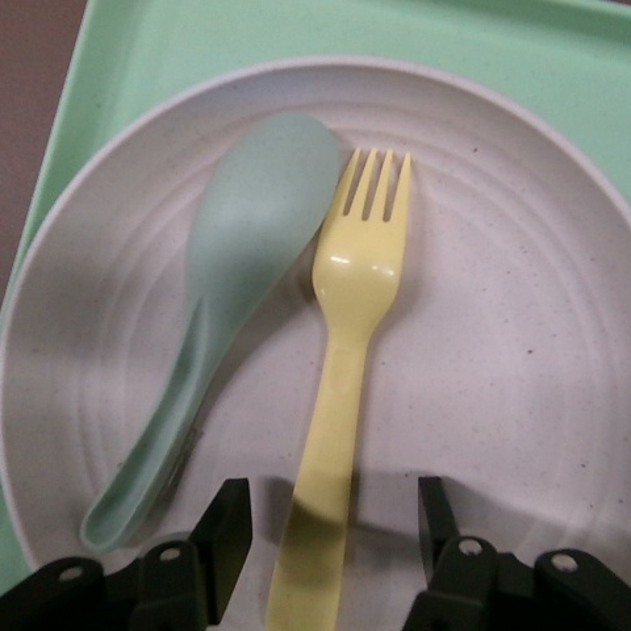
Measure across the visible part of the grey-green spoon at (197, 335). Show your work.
Physical size ≈ 14.8 cm
Edges: (91, 549), (307, 116)
Size in pixels = √((307 - 91)² + (549 - 116)²) = 484 px
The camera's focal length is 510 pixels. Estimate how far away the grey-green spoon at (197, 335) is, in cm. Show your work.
Distance = focal length · physical size / size in pixels = 510 · 14.8 / 484 = 15.6 cm
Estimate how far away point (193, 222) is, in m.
0.143
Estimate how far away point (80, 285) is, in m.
0.160
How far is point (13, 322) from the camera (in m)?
0.151
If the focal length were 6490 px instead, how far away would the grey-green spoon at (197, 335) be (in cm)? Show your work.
Distance = focal length · physical size / size in pixels = 6490 · 14.8 / 484 = 198.5 cm
